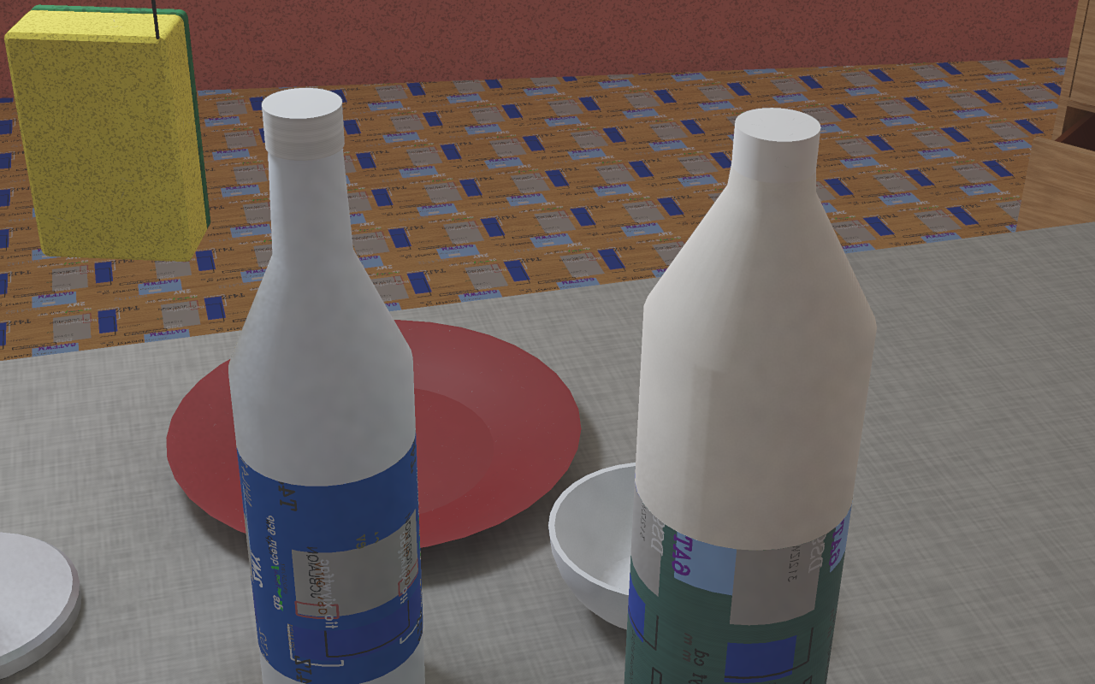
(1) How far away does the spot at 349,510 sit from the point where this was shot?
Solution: approx. 63.9 cm
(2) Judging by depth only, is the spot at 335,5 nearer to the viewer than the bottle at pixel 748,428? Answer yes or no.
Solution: no
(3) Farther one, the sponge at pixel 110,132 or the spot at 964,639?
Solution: the spot at 964,639
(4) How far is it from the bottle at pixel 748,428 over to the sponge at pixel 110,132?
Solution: approx. 28.7 cm
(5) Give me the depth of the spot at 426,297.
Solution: approx. 276.4 cm
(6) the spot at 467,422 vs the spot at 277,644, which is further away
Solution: the spot at 467,422
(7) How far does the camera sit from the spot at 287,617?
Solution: approx. 67.1 cm
